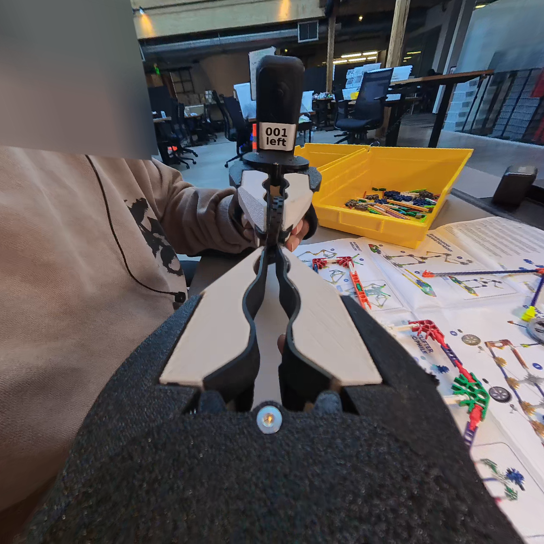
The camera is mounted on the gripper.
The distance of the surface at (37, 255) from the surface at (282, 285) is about 18.4 centimetres.
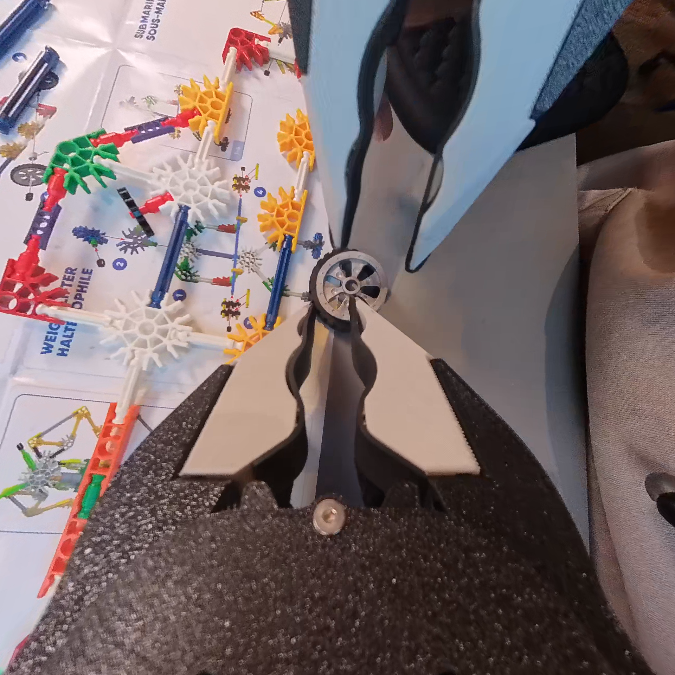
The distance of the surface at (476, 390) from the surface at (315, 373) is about 9.2 centimetres.
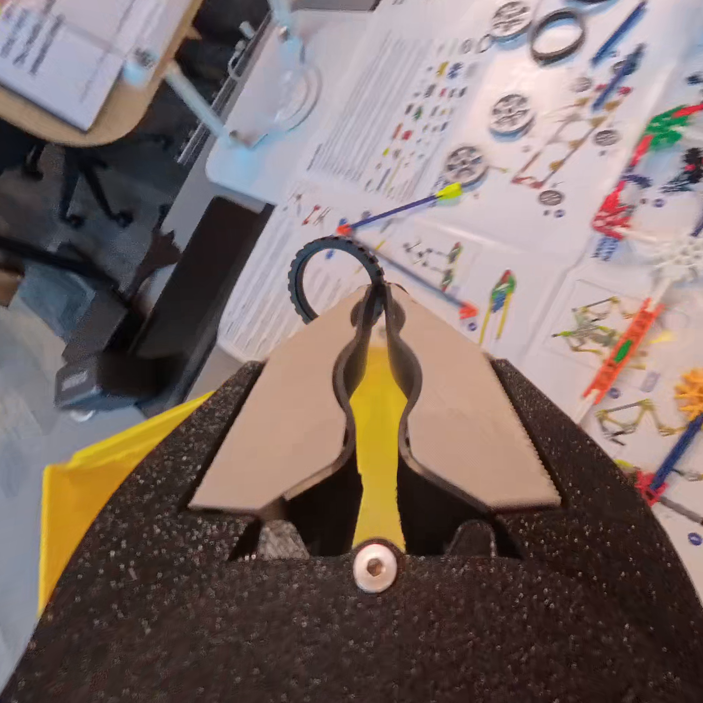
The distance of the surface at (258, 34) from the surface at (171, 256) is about 32.5 centimetres.
